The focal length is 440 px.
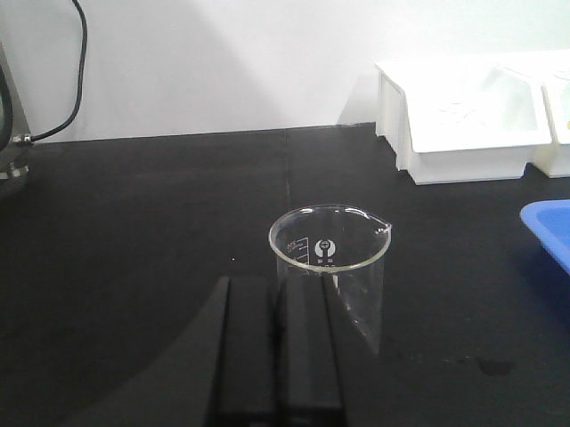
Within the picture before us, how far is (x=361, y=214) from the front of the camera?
0.995 feet

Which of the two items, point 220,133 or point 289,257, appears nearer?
point 289,257

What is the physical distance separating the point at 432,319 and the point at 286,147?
1.354ft

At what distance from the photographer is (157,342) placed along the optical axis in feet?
1.123

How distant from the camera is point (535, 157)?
56.3cm

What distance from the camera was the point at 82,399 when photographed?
0.985ft

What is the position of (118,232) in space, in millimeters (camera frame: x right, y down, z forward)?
(-182, 42, 496)

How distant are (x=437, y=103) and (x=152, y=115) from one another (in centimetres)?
48.3

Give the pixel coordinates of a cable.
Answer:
(62, 124)

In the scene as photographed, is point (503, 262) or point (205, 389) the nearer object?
point (205, 389)

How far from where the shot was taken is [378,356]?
12.55 inches

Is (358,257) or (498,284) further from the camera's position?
(498,284)

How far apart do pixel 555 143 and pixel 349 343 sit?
1.760 ft

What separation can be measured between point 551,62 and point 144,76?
651 mm

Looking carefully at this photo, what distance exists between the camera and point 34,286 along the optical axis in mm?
416

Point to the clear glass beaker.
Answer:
(329, 258)

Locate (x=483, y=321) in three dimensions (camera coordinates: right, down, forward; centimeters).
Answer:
(15.5, 9.7, 34.2)

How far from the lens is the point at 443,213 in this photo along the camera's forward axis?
488 millimetres

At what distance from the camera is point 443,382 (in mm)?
295
